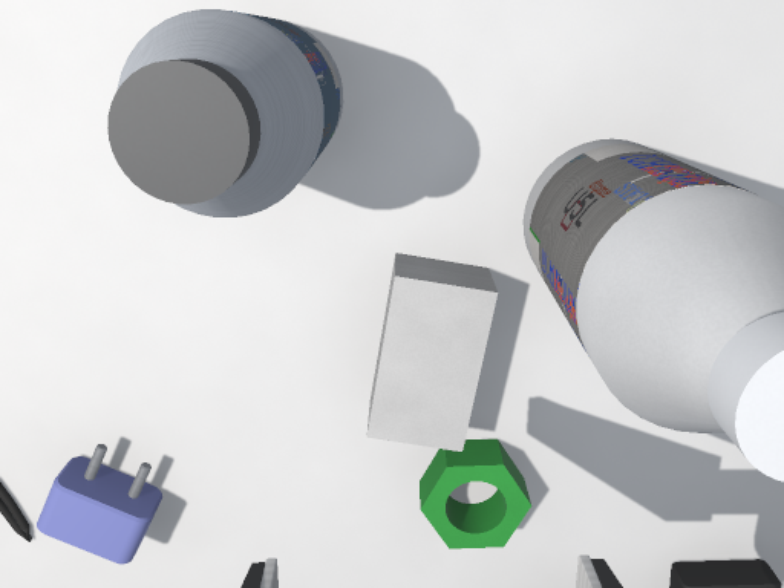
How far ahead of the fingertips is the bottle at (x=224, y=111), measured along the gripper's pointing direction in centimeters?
3.3 cm.
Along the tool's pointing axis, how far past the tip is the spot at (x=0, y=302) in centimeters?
15.3 cm.
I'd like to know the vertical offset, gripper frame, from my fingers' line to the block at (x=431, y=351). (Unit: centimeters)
0.3 cm up.
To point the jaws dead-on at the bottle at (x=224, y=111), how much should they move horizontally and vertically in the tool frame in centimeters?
4.2 cm left, then 9.3 cm up.
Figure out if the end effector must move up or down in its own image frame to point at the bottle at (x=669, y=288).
Up.
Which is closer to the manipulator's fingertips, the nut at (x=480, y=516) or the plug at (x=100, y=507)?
The nut.
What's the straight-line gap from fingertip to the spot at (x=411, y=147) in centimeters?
16.3 cm.
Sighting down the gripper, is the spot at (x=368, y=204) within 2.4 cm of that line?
No.
